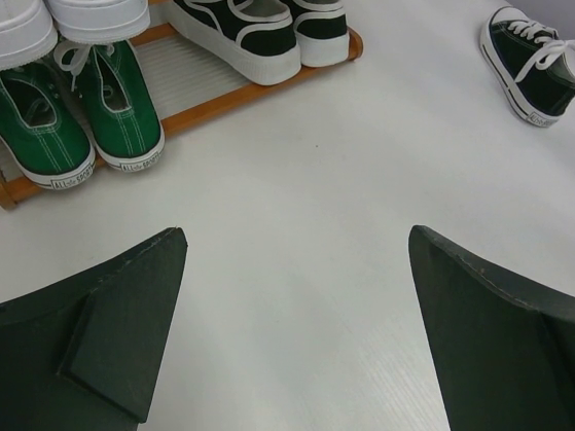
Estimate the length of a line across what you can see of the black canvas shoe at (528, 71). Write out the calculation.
True size ≈ 13.5 cm
Endpoints: (514, 109), (545, 26)
Size in the image = √((545 − 514)² + (109 − 26)²) = 89 px
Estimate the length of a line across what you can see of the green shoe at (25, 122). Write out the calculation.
True size ≈ 6.9 cm
Endpoints: (0, 137), (62, 103)
Size in the image = √((62 − 0)² + (137 − 103)²) = 71 px
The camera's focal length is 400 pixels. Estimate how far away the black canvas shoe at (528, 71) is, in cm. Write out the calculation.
Depth = focal length × true size ÷ size in the image = 400 × 13.5 ÷ 89 = 60.7 cm
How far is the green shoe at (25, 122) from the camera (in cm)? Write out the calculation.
Depth = focal length × true size ÷ size in the image = 400 × 6.9 ÷ 71 = 38.9 cm
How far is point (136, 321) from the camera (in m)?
0.105
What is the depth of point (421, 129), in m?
0.542
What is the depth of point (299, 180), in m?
0.466
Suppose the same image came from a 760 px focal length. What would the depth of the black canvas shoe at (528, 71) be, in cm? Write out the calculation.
Depth = focal length × true size ÷ size in the image = 760 × 13.5 ÷ 89 = 115.3 cm
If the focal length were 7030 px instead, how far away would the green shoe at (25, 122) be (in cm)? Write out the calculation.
Depth = focal length × true size ÷ size in the image = 7030 × 6.9 ÷ 71 = 683.2 cm
